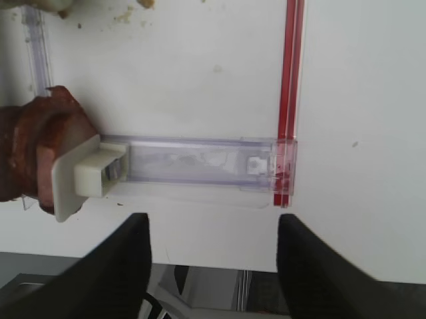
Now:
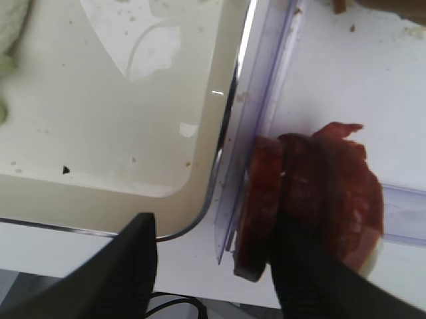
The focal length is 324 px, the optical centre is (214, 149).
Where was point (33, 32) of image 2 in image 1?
out of view
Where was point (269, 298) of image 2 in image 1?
hidden
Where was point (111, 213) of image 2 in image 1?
out of view
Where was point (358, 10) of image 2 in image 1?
[78, 13]
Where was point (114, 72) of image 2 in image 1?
out of view
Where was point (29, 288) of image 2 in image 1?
[11, 295]
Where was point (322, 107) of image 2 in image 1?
[85, 85]
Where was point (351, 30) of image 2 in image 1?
[79, 27]
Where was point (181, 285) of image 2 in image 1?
[44, 248]
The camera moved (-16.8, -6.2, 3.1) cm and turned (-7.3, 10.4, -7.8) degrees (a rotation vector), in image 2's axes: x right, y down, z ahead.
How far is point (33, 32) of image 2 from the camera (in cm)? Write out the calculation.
Match in image 1: out of view, so can't triangulate
Depth by eye ≈ 14.2 cm
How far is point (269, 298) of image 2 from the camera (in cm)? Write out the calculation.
Match in image 1: hidden, so can't triangulate
Depth by eye ≈ 21.4 cm
